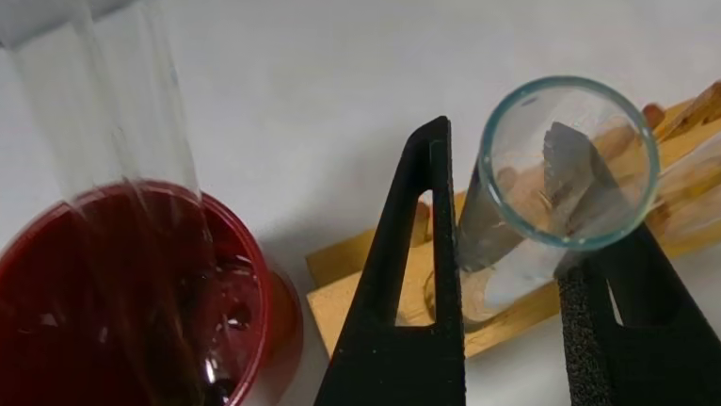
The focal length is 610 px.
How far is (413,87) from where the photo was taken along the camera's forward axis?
0.298 m

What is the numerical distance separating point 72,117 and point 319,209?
5.05 inches

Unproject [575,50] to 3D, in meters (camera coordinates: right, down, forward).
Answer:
(0.111, -0.078, 0.297)

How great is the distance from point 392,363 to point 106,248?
6.37 inches

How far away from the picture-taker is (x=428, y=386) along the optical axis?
0.244 ft

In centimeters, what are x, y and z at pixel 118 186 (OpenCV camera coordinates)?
(-7.4, -0.5, 20.0)

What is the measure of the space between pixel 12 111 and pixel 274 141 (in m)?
0.128

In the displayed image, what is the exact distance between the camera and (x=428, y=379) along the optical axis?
0.076m

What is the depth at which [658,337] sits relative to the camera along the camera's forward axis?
7.5cm

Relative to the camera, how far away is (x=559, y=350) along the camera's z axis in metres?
0.256

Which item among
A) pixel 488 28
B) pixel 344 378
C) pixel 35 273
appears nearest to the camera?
pixel 344 378

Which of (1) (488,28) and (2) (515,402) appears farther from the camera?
(1) (488,28)

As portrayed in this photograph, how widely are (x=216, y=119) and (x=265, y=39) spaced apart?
4.9 centimetres

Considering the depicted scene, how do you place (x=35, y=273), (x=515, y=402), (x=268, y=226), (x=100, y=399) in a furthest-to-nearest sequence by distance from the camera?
(x=268, y=226) > (x=515, y=402) > (x=100, y=399) > (x=35, y=273)

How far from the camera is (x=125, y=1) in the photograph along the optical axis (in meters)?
0.319

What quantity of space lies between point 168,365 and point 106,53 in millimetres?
162

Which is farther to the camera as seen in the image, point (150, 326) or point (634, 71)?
point (634, 71)

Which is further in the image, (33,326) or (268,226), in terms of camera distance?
(268,226)

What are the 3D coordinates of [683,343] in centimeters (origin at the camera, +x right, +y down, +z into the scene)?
(4.2, 1.8, 7.4)

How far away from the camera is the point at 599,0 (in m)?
0.304

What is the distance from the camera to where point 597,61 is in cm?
29.4

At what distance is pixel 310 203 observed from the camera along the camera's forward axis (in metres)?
0.286

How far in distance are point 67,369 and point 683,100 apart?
287 mm
